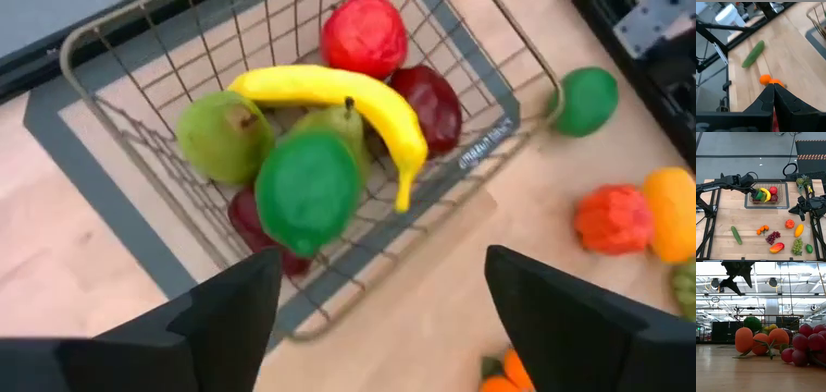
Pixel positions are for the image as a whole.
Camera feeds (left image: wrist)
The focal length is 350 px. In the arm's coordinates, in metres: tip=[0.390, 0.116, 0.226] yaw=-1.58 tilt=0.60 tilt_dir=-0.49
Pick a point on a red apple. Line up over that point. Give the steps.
Red apple: pixel (364, 35)
Spot straight below the gripper: (308, 261)
Gap right in the picture ≈ 0.047 m
Gap up in the picture ≈ 0.187 m
Picture right, in the arm's axes = (cos(yaw), sin(yaw)) = (cos(-1.58), sin(-1.58)) = (-0.009, -1.000)
Picture up, in the arm's axes = (-sin(yaw), cos(yaw)) = (1.000, -0.009)
Move = gap right × picture right + gap up × picture up = 0.047 × (-0.009, -1.000) + 0.187 × (1.000, -0.009) = (0.187, -0.049) m
Goal = tip + move = (0.390, 0.116) + (0.187, -0.049) = (0.577, 0.067) m
Distance to move = √(0.187² + (-0.049)²) = 0.193 m
Lined up to begin with (within 0.02 m)? 0.193 ≥ 0.02, so no
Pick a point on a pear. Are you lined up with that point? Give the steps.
Pear: pixel (223, 137)
Spot straight below the gripper: (308, 261)
Gap right in the picture ≈ -0.059 m
Gap up in the picture ≈ 0.088 m
Picture right, in the arm's axes = (cos(yaw), sin(yaw)) = (cos(-1.58), sin(-1.58)) = (-0.009, -1.000)
Picture up, in the arm's axes = (-sin(yaw), cos(yaw)) = (1.000, -0.009)
Move = gap right × picture right + gap up × picture up = -0.059 × (-0.009, -1.000) + 0.088 × (1.000, -0.009) = (0.089, 0.058) m
Goal = tip + move = (0.390, 0.116) + (0.089, 0.058) = (0.479, 0.174) m
Distance to move = √(0.089² + 0.058²) = 0.106 m
Lined up (within 0.02 m)? 0.106 ≥ 0.02, so no
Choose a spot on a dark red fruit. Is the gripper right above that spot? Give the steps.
Dark red fruit: pixel (432, 103)
Spot straight below the gripper: (308, 261)
Gap right in the picture ≈ 0.111 m
Gap up in the picture ≈ 0.136 m
Picture right, in the arm's axes = (cos(yaw), sin(yaw)) = (cos(-1.58), sin(-1.58)) = (-0.009, -1.000)
Picture up, in the arm's axes = (-sin(yaw), cos(yaw)) = (1.000, -0.009)
Move = gap right × picture right + gap up × picture up = 0.111 × (-0.009, -1.000) + 0.136 × (1.000, -0.009) = (0.135, -0.112) m
Goal = tip + move = (0.390, 0.116) + (0.135, -0.112) = (0.525, 0.004) m
Distance to move = √(0.135² + (-0.112)²) = 0.175 m
Lined up (within 0.02 m)? 0.175 ≥ 0.02, so no
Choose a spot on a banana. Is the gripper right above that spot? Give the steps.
Banana: pixel (373, 100)
Spot straight below the gripper: (308, 261)
Gap right in the picture ≈ 0.051 m
Gap up in the picture ≈ 0.123 m
Picture right, in the arm's axes = (cos(yaw), sin(yaw)) = (cos(-1.58), sin(-1.58)) = (-0.009, -1.000)
Picture up, in the arm's axes = (-sin(yaw), cos(yaw)) = (1.000, -0.009)
Move = gap right × picture right + gap up × picture up = 0.051 × (-0.009, -1.000) + 0.123 × (1.000, -0.009) = (0.123, -0.052) m
Goal = tip + move = (0.390, 0.116) + (0.123, -0.052) = (0.513, 0.064) m
Distance to move = √(0.123² + (-0.052)²) = 0.134 m
Lined up (within 0.02 m)? 0.134 ≥ 0.02, so no
